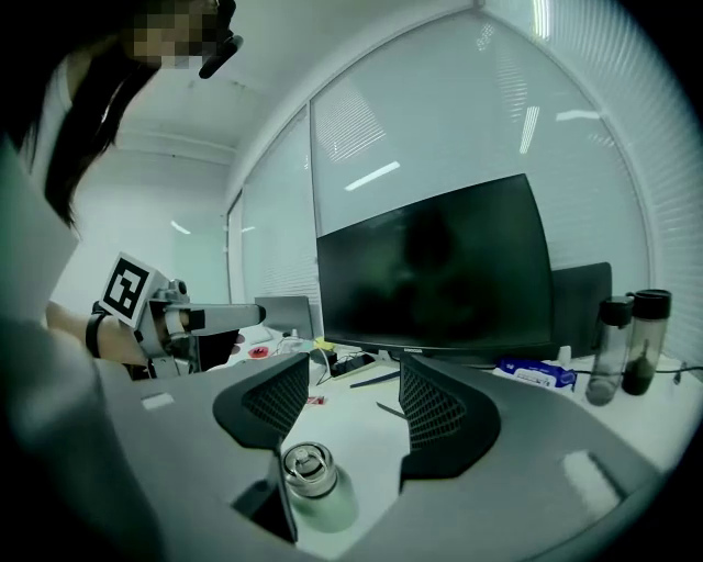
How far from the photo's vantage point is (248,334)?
3.285 ft

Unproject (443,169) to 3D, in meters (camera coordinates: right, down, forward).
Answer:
(0.289, -0.334, 0.435)

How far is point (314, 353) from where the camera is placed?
518 millimetres

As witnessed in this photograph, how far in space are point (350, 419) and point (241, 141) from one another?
10.913ft

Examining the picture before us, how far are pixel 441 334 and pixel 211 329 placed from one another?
397mm

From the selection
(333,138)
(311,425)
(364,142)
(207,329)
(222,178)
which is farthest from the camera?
(222,178)

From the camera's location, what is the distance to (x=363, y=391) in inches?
15.04

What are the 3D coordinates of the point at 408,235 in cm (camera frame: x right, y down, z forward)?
(13.2, -9.2, 37.3)

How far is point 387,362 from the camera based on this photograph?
0.516m

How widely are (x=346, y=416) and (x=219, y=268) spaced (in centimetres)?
261.1

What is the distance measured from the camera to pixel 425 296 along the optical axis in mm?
351

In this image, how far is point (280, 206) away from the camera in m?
1.027

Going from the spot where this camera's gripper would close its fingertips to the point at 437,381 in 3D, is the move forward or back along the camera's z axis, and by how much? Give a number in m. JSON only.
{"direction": "back", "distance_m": 0.047}

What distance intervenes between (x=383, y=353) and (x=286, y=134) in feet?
5.344

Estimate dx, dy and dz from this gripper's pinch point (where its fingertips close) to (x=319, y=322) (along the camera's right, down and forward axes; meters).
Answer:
(-0.157, 0.184, 0.691)

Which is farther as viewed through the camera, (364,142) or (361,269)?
(364,142)

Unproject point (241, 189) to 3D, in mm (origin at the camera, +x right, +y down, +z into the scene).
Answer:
(-1338, -1032, 1651)

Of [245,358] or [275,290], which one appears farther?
[275,290]

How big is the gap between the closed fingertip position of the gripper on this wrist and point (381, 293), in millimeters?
321

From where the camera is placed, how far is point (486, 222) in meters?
0.271

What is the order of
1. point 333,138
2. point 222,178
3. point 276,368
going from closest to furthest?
point 276,368 → point 333,138 → point 222,178

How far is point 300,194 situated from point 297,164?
0.252 meters

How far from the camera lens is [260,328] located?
3.643 feet

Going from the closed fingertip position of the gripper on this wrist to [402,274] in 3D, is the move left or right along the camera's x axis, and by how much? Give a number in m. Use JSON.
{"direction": "right", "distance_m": 0.127}

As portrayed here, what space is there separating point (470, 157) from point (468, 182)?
88 mm

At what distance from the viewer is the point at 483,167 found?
358 millimetres

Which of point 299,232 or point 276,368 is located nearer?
point 276,368
